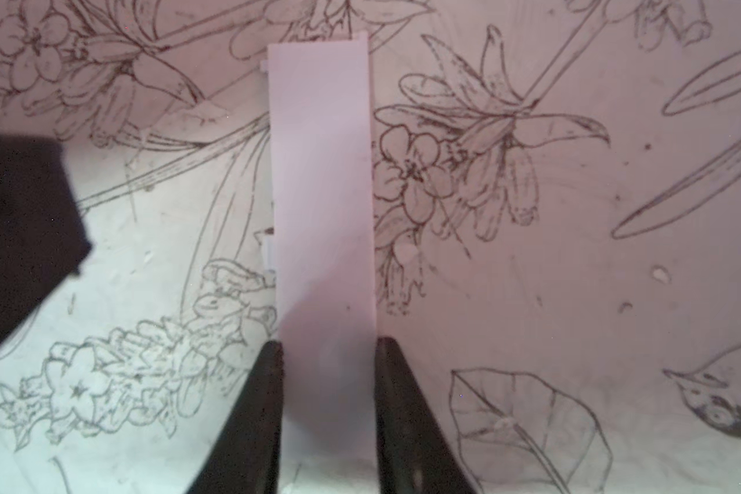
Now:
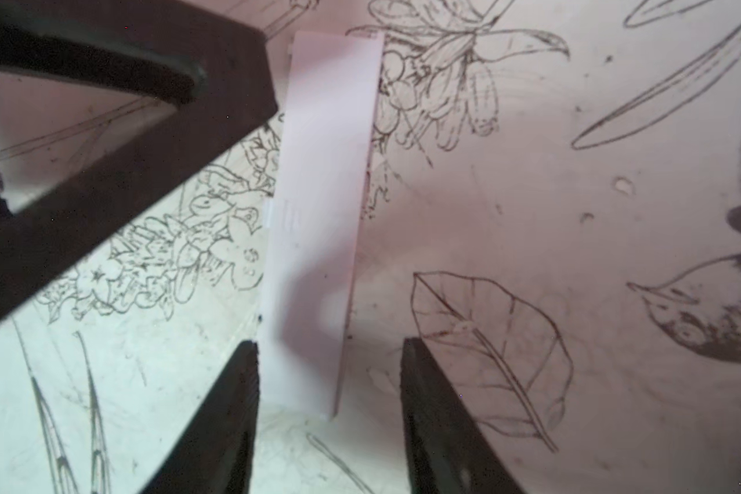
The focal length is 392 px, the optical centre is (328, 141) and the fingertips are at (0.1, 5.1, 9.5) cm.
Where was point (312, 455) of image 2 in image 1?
out of view
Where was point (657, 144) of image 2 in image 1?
[692, 232]
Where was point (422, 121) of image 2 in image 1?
[460, 210]
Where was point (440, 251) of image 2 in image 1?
[479, 346]
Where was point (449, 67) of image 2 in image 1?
[487, 152]
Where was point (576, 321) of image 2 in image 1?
[615, 410]
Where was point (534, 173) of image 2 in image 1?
[575, 263]
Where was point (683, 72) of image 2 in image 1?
[716, 161]
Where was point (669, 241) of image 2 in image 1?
[702, 328]
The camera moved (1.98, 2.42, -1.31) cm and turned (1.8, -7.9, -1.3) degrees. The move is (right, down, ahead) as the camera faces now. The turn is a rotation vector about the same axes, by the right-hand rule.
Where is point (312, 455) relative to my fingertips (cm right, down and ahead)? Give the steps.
In image 1: out of view, so can't triangulate
Estimated depth ≈ 10.9 cm
Right of the camera ≈ -0.4 cm
Down from the camera ≈ 8.2 cm
Offset = (right, down, depth) - fingertips = (-0.4, 8.2, 10.9) - (0.1, 5.1, 9.5) = (-0.5, 3.1, 1.4) cm
Would the fingertips close on that exact spot? no
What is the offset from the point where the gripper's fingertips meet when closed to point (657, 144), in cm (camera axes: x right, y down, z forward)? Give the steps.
In image 1: (692, 232)
Lens distortion: small
Corrected for the turn = (692, 232) rotated by (-1.8, 7.9, 1.3) degrees = (810, 271)
Shift in x = 810 - 657 = 153 px
Pixels from centre = 810 - 328 = 482 px
Depth = (focal length × move right - pixels from centre × move ahead) / shift = (392 × 1.98 - 482 × (-1.31)) / 153 = (776.16 - (-631.42)) / 153 = 1407.58 / 153 = 9.2 cm
Right of the camera = (x - centre x) × depth / focal length = (657 - 328) × 9.2 / 392 = 7.7 cm
Down from the camera = (y - centre y) × depth / focal length = (144 - 141) × 9.2 / 392 = 0.1 cm
Offset = (right, down, depth) - fingertips = (7.7, 0.1, 9.2) - (0.1, 5.1, 9.5) = (7.6, -5.0, -0.3) cm
Would the fingertips close on that exact spot? no
